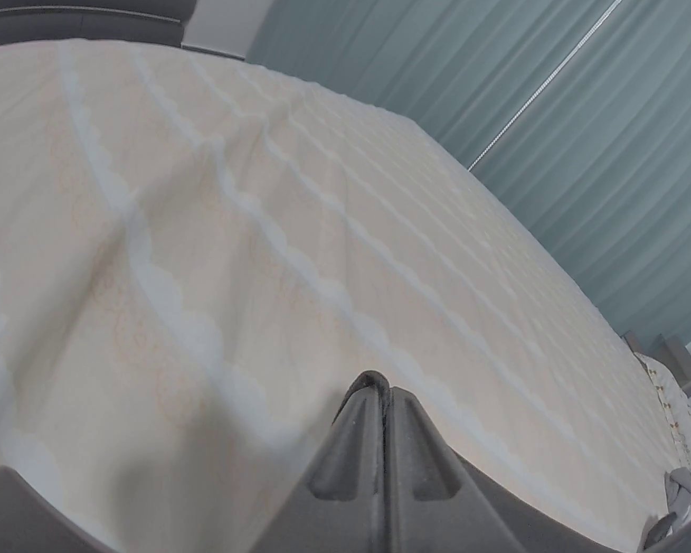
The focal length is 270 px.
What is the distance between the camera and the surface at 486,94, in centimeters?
99.5 cm
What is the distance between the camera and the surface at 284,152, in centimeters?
24.0 cm
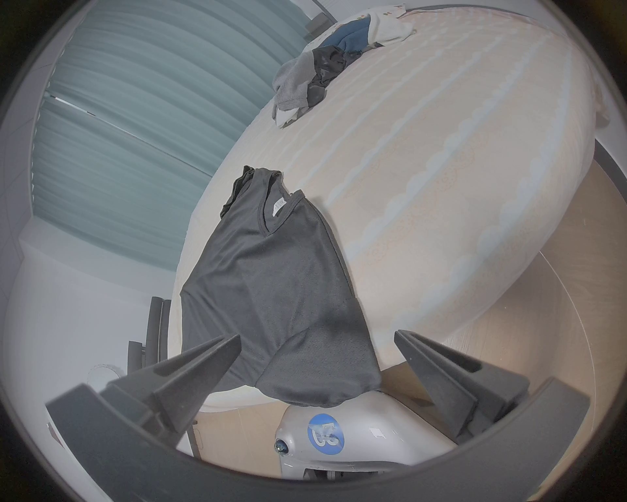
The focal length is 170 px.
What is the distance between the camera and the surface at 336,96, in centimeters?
28.7 cm
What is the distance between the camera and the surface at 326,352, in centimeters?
13.1 cm
